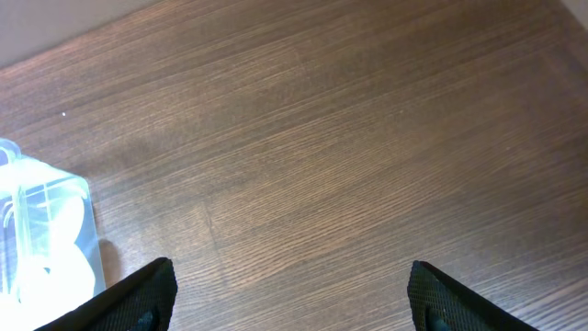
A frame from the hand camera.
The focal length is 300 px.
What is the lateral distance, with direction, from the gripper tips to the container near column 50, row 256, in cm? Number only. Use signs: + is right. -25.9
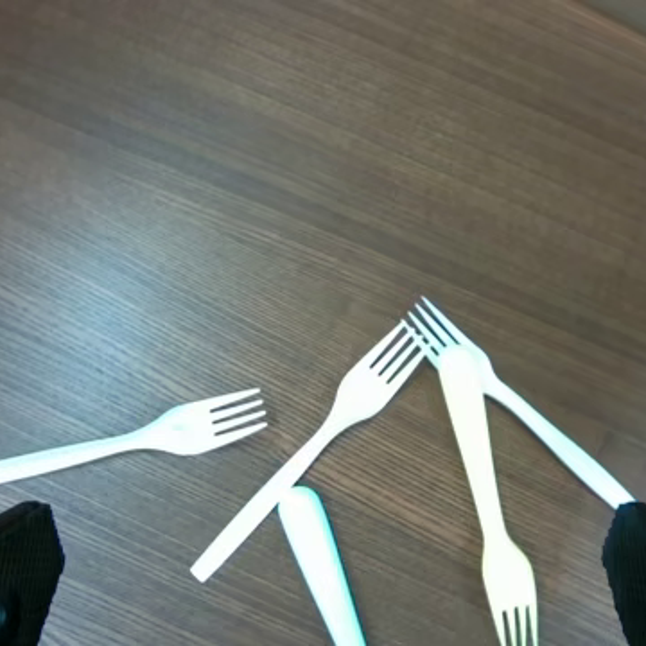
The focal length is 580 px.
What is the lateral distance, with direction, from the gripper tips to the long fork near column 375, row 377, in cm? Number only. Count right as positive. 2.1
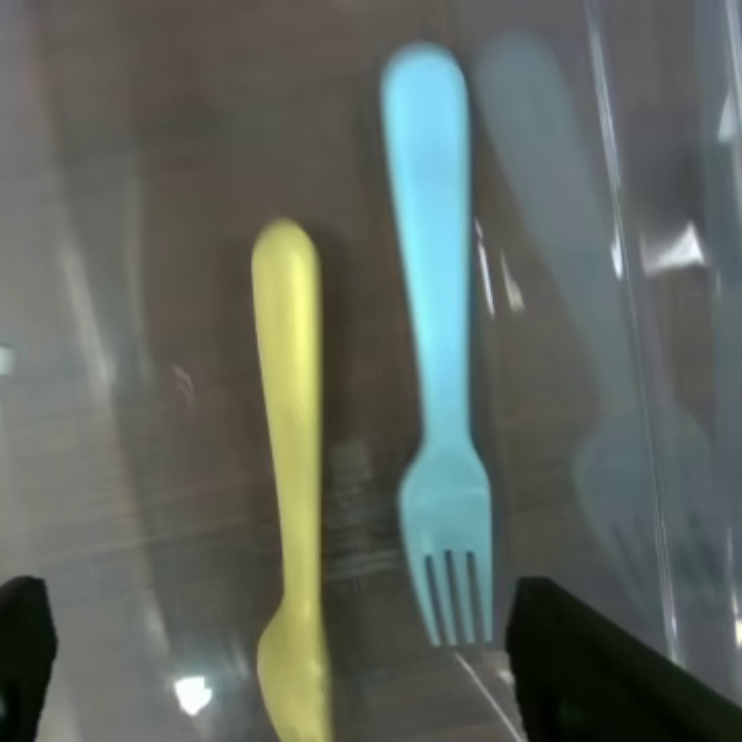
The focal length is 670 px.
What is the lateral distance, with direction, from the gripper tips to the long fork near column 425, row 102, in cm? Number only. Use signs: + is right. 3.8
